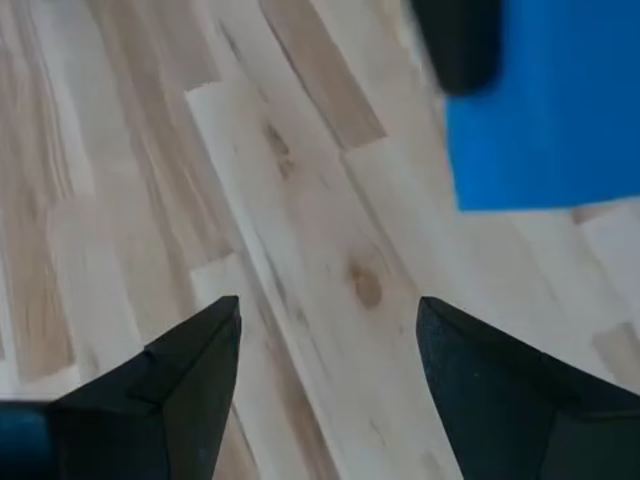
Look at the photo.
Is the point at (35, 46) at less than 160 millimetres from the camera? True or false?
false
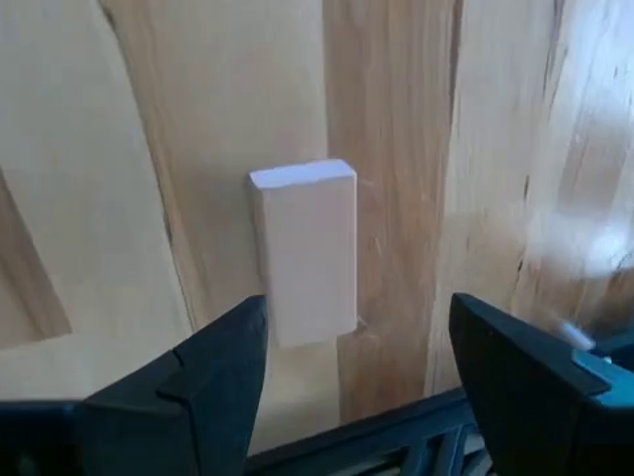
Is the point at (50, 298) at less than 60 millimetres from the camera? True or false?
false
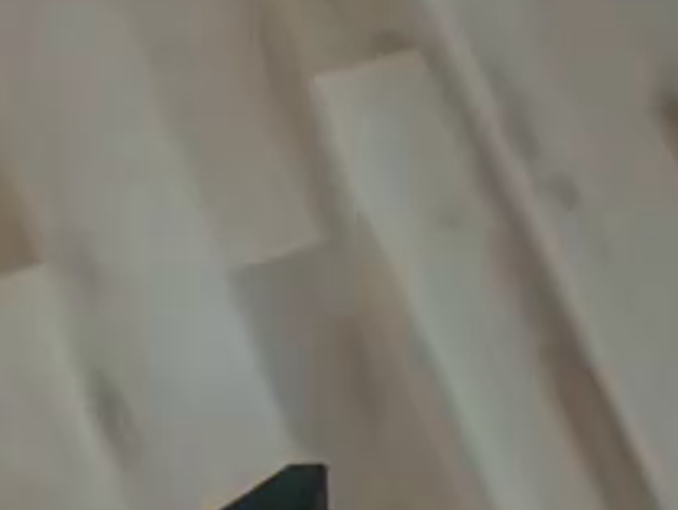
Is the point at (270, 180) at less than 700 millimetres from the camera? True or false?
true
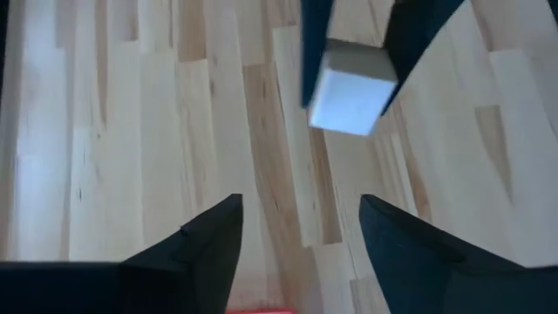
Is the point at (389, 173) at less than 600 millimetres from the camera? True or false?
true
